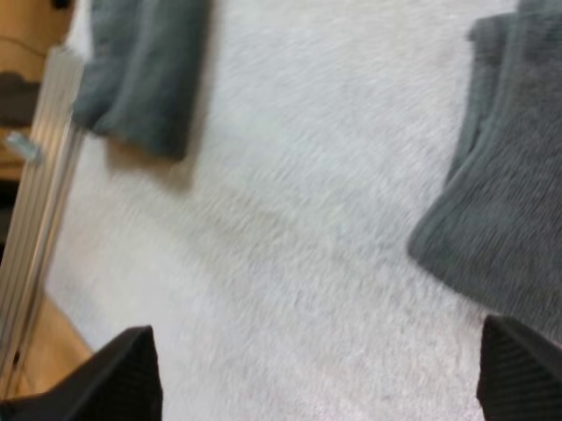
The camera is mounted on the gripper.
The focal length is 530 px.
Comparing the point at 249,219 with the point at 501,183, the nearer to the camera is the point at 501,183.
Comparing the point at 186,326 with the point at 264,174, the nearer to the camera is the point at 264,174.
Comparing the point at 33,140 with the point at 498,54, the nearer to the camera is the point at 498,54.
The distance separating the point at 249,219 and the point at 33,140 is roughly 32 centimeters.
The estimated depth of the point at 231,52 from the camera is 38 centimeters.
